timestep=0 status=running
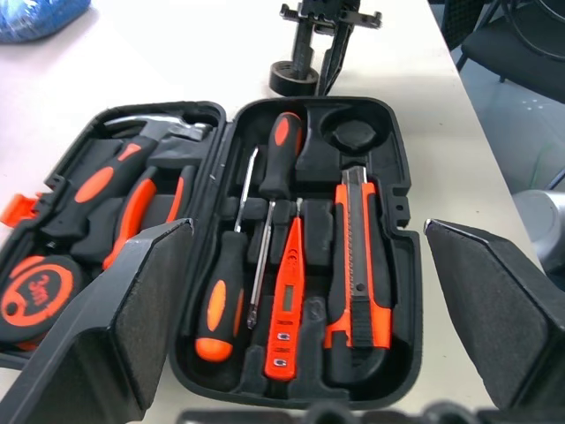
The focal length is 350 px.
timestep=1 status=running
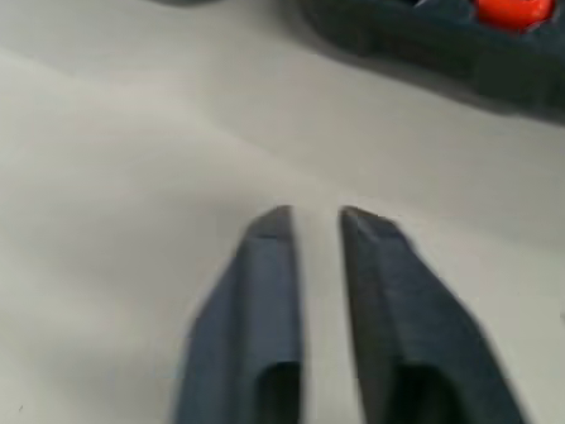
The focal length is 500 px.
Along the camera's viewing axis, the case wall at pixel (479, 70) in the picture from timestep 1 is 5 inches out.
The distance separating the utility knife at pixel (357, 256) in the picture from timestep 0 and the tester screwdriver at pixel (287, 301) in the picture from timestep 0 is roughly 2 inches.
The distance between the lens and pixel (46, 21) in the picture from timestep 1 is 7 inches.
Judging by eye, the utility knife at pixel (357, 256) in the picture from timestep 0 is 9 inches from the camera.
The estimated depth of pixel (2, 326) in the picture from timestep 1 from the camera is 5 inches.
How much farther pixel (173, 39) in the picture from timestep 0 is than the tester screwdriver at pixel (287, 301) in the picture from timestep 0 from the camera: 11 inches.
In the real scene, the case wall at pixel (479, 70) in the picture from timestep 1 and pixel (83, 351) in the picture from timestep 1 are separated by 5 inches, point to point.
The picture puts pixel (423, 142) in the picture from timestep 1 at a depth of 5 inches.
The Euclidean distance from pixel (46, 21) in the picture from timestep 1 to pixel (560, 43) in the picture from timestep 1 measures 6 inches.
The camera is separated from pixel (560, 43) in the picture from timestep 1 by 4 inches.
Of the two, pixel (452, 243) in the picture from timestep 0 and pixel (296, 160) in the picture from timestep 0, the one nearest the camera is pixel (452, 243) in the picture from timestep 0.
